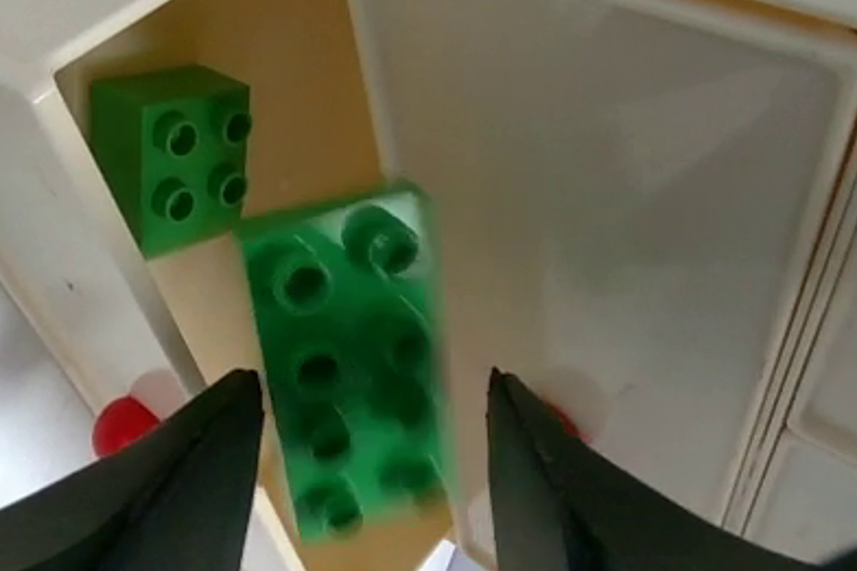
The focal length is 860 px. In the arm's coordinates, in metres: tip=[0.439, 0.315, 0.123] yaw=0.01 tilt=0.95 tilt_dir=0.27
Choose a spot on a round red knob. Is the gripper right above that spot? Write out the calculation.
Round red knob: at (123, 421)
Going straight down, the gripper lands at: (371, 386)
Error right in the image: about -0.013 m
Error up in the image: about -0.039 m
Image right, in the arm's axes = (cos(yaw), sin(yaw)) = (cos(0.01), sin(0.01)) = (1.000, 0.010)
Image up, in the arm's axes = (-sin(yaw), cos(yaw)) = (-0.010, 1.000)
Move = error right * image right + error up * image up = -0.013 * (1.000, 0.010) + (-0.039) * (-0.010, 1.000) = (-0.013, -0.039) m
Target = tip + move = (0.439, 0.315) + (-0.013, -0.039) = (0.426, 0.276) m
Distance to move = sqrt((-0.013)^2 + (-0.039)^2) = 0.041 m
Lined up (within 0.02 m)? 0.041 >= 0.02, so no
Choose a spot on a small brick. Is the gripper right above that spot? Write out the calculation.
Small brick: at (175, 154)
Going straight down, the gripper lands at: (371, 386)
Error right in the image: about 0.023 m (as if seen from straight overhead; perspective puts the point's pixel left of the landing spot)
Error up in the image: about 0.009 m
Image right, in the arm's axes = (cos(yaw), sin(yaw)) = (cos(0.01), sin(0.01)) = (1.000, 0.010)
Image up, in the arm's axes = (-sin(yaw), cos(yaw)) = (-0.010, 1.000)
Move = error right * image right + error up * image up = 0.023 * (1.000, 0.010) + 0.009 * (-0.010, 1.000) = (0.023, 0.009) m
Target = tip + move = (0.439, 0.315) + (0.023, 0.009) = (0.462, 0.324) m
Distance to move = sqrt(0.023^2 + 0.009^2) = 0.025 m
Lined up (within 0.02 m)? 0.025 >= 0.02, so no
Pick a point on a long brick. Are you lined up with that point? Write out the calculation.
Long brick: at (348, 357)
Going straight down, the gripper lands at: (371, 386)
Error right in the image: about -0.006 m
Error up in the image: about 0.012 m
Image right, in the arm's axes = (cos(yaw), sin(yaw)) = (cos(0.01), sin(0.01)) = (1.000, 0.010)
Image up, in the arm's axes = (-sin(yaw), cos(yaw)) = (-0.010, 1.000)
Move = error right * image right + error up * image up = -0.006 * (1.000, 0.010) + 0.012 * (-0.010, 1.000) = (-0.006, 0.012) m
Target = tip + move = (0.439, 0.315) + (-0.006, 0.012) = (0.433, 0.327) m
Distance to move = sqrt((-0.006)^2 + 0.012^2) = 0.013 m
Lined up (within 0.02 m)? 0.013 < 0.02, so yes
